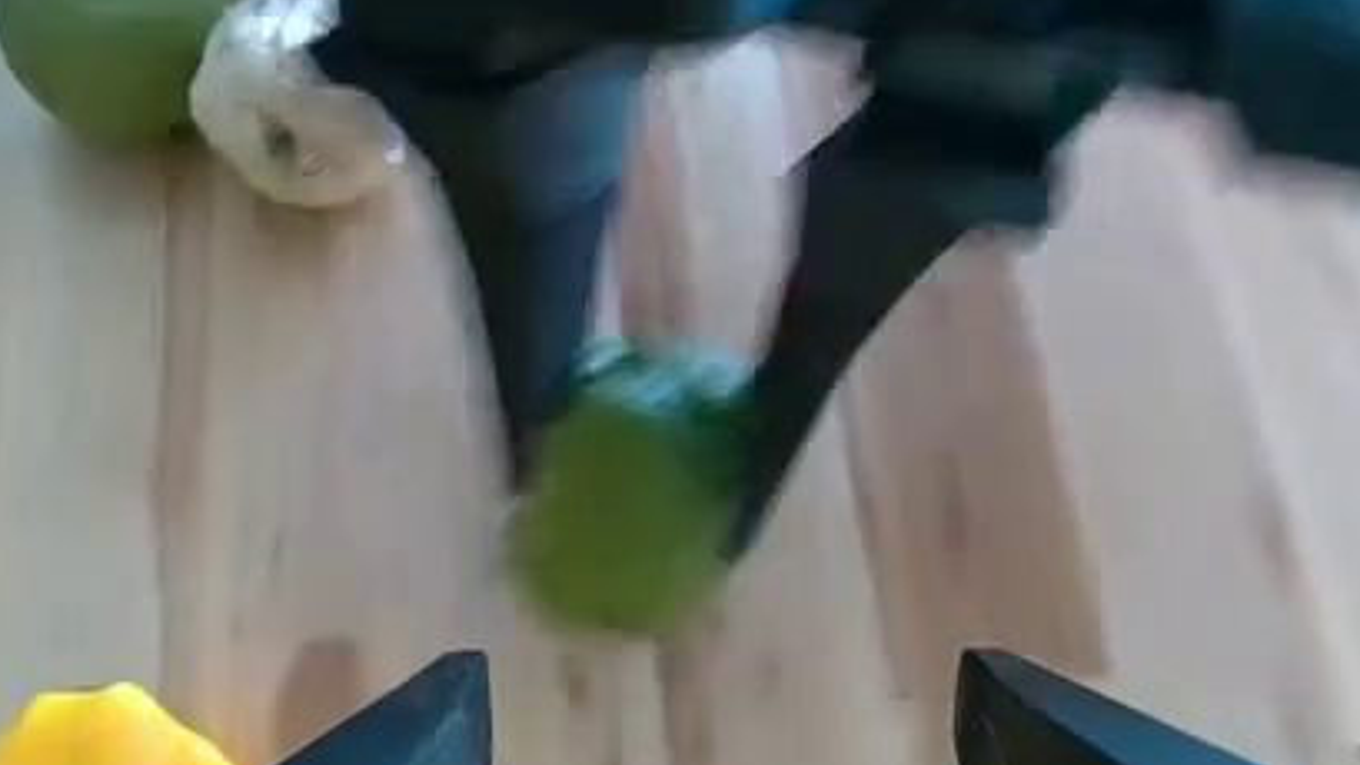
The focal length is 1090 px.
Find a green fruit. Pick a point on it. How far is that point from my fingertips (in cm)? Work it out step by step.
Where the fingertips would meet: at (746, 697), depth ≈ 10.9 cm
Green fruit: at (626, 513), depth ≈ 16.7 cm
Ahead = object depth - fingertip depth = 16.7 - 10.9 = 5.8 cm
Right of the fingertips ≈ -1.3 cm
Down from the fingertips ≈ -1.8 cm
Straight-line distance = √(ahead² + right² + down²) = √(5.8² + (-1.3)² + (-1.8)²) = 6.2 cm
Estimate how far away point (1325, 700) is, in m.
0.206
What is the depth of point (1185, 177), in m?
0.243
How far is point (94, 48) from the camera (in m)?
0.214
